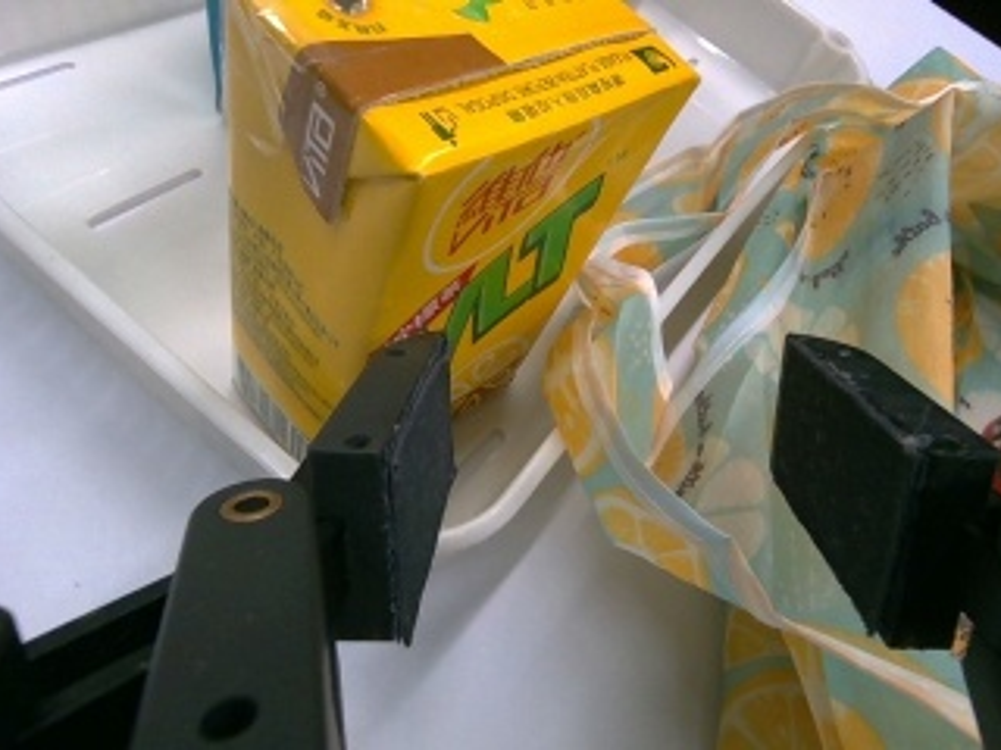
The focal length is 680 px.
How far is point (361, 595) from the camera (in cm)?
7.3
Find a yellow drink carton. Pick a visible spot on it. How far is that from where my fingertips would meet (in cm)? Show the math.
Where the fingertips would meet: at (607, 387), depth ≈ 11.2 cm
Yellow drink carton: at (420, 204), depth ≈ 8.7 cm
Forward = object depth - fingertip depth = 8.7 - 11.2 = -2.5 cm
Right of the fingertips ≈ -2.6 cm
Down from the fingertips ≈ -2.4 cm
Distance = √(forward² + right² + down²) = √((-2.5)² + (-2.6)² + (-2.4)²) = 4.3 cm
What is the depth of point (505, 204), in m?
0.11
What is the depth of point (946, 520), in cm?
7.1
